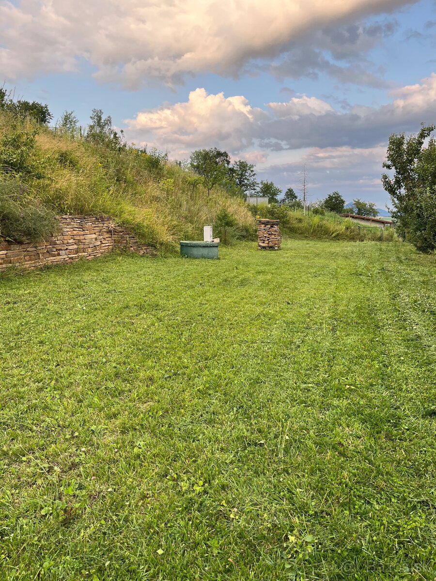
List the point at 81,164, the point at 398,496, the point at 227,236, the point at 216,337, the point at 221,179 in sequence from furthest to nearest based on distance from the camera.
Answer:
1. the point at 221,179
2. the point at 227,236
3. the point at 81,164
4. the point at 216,337
5. the point at 398,496

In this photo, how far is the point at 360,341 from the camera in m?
3.14

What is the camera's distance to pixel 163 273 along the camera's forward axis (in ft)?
20.7

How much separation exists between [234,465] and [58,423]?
1.14 metres

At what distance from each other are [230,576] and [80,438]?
1112mm

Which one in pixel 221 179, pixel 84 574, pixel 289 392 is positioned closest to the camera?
pixel 84 574

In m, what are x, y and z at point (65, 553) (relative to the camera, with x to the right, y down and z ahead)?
(-0.61, 1.05, 1.22)

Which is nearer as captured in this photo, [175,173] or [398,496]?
[398,496]

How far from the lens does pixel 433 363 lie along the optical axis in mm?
2670

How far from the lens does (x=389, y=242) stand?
1625cm

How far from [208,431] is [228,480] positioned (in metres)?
0.36

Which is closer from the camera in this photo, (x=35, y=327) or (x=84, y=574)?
(x=84, y=574)

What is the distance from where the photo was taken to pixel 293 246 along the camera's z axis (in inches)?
512

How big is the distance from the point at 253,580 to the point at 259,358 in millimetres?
1732

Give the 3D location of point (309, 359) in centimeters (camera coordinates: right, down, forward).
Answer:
(82, 62, 274)

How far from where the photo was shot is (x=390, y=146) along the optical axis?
373 inches

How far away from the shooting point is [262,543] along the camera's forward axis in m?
1.27

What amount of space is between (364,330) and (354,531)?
2.45 meters

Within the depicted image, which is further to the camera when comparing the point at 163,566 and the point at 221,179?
the point at 221,179

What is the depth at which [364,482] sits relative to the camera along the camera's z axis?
1513 millimetres

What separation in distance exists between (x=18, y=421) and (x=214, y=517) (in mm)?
1387

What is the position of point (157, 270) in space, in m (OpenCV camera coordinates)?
(-1.30, -0.43, 6.56)

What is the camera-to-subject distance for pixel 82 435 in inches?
72.5
